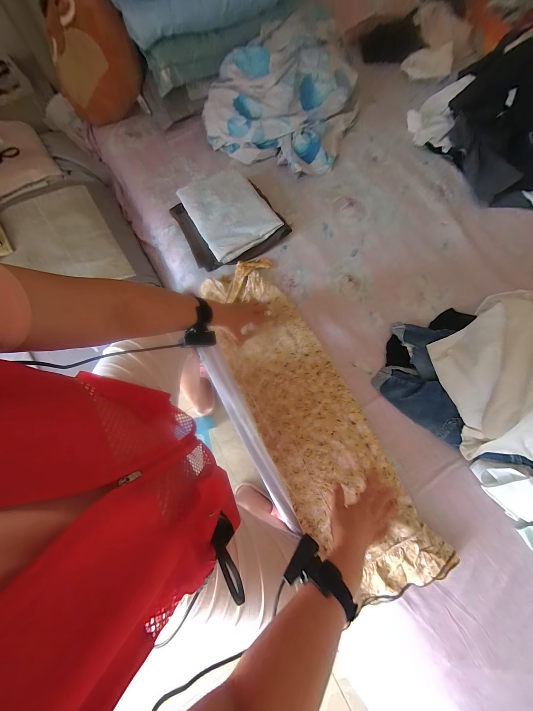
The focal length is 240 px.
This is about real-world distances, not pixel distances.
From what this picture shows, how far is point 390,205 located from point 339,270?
0.322 meters

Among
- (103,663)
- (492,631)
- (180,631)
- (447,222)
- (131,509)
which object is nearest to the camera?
(103,663)

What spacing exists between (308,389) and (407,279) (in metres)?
0.437

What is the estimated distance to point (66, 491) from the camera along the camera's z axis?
210 millimetres

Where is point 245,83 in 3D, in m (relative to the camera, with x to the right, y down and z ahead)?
(-0.072, -0.941, 0.839)

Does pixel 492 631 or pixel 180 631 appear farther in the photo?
pixel 492 631

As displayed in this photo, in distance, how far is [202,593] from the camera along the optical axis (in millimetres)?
383

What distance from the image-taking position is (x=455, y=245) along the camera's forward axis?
2.382ft

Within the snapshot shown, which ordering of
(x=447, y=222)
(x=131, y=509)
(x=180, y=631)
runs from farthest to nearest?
1. (x=447, y=222)
2. (x=180, y=631)
3. (x=131, y=509)

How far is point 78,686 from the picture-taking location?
14.6cm

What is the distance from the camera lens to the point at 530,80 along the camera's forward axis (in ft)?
2.534

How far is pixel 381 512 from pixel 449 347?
0.374 m

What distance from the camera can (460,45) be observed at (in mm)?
1162

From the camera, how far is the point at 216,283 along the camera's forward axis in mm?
648

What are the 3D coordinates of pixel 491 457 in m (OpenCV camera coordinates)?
(0.450, 0.203, 0.485)

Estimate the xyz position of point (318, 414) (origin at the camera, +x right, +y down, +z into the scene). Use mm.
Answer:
(119, 133, 552)

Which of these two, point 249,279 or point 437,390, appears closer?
point 437,390

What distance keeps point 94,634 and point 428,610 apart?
56.6 cm

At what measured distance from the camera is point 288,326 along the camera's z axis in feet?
2.074

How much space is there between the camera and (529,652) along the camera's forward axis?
1.357ft

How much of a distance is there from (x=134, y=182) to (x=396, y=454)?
1.214 meters

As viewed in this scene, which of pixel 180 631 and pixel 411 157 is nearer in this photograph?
pixel 180 631

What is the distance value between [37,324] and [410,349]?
0.677 m
